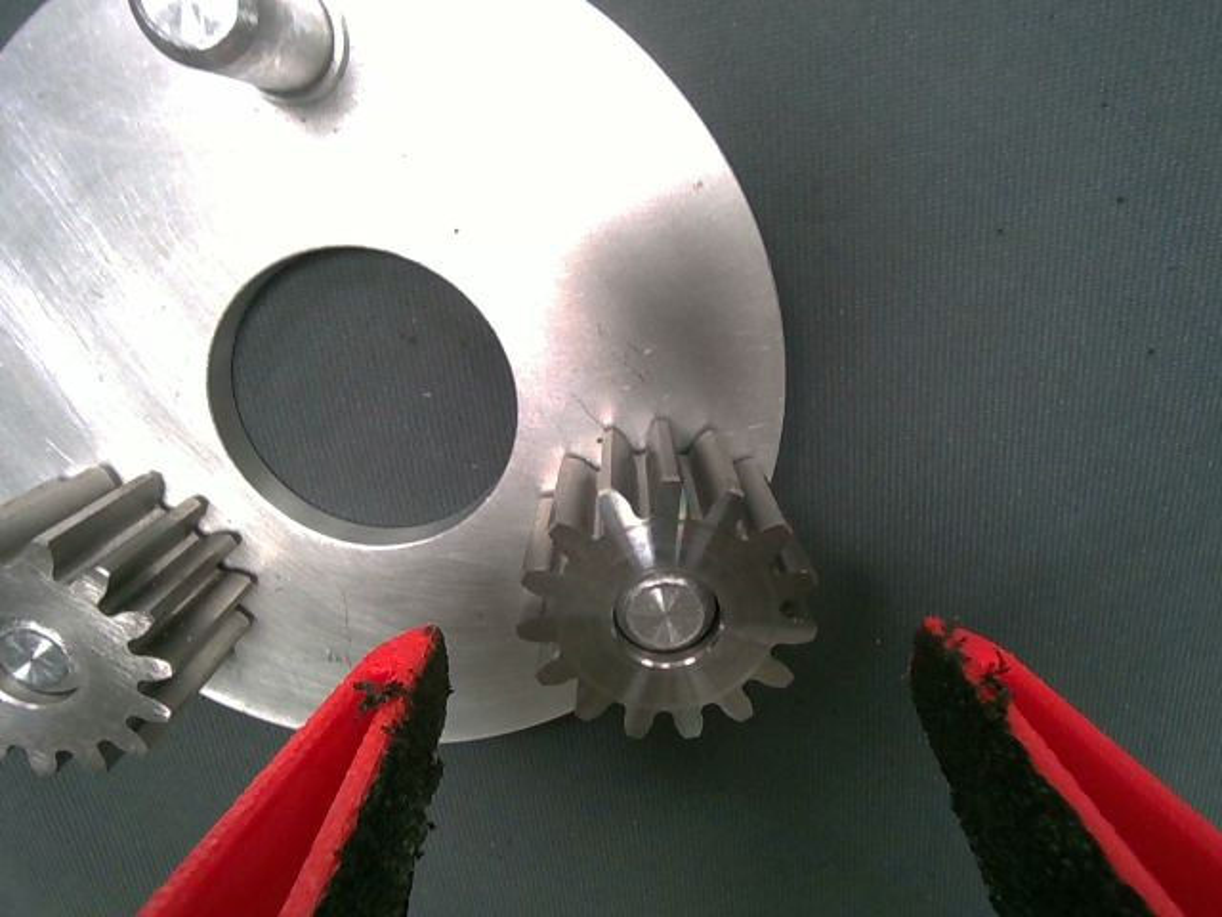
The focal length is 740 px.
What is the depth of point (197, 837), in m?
0.161
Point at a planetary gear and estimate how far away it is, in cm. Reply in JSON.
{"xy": [669, 577], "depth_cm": 9.8}
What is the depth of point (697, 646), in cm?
10.1
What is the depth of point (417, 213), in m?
0.108
